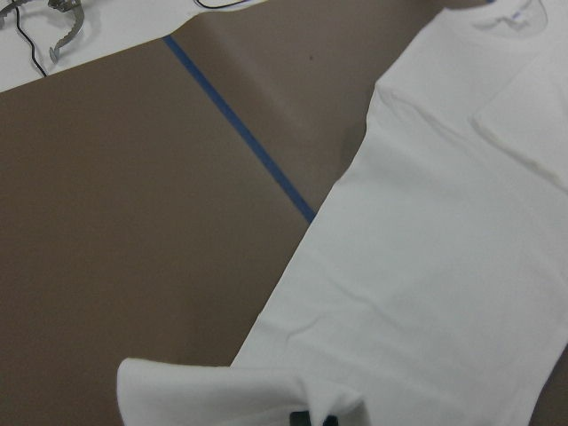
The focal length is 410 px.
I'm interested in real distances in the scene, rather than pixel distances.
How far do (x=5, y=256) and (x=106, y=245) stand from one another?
7.1 centimetres

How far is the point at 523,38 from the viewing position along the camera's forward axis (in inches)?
17.43

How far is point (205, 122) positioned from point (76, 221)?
132mm

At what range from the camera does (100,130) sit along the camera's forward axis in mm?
356

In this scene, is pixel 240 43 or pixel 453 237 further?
pixel 240 43

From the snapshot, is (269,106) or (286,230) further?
(269,106)

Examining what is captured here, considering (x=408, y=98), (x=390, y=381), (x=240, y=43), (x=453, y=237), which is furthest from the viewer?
(x=240, y=43)

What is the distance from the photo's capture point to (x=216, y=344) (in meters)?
0.27

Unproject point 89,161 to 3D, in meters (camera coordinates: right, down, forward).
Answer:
(-0.161, -0.044, 0.340)

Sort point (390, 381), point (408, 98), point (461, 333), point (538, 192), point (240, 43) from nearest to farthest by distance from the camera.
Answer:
point (390, 381) → point (461, 333) → point (538, 192) → point (408, 98) → point (240, 43)

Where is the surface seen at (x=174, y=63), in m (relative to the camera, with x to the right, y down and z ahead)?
(-0.106, -0.146, 0.398)

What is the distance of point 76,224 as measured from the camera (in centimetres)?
31.1

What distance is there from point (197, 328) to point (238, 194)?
0.11 metres

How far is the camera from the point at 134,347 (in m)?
0.27

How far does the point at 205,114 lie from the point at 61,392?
0.781 ft

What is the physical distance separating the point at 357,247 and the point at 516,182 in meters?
0.16

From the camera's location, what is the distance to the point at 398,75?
0.40 metres

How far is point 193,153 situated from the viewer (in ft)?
1.13

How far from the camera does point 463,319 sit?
28.8cm

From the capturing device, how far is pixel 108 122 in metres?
0.36

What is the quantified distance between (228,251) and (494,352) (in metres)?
0.20

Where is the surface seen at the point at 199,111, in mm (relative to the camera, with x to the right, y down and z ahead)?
(-76, -93, 368)

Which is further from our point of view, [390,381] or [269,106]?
[269,106]
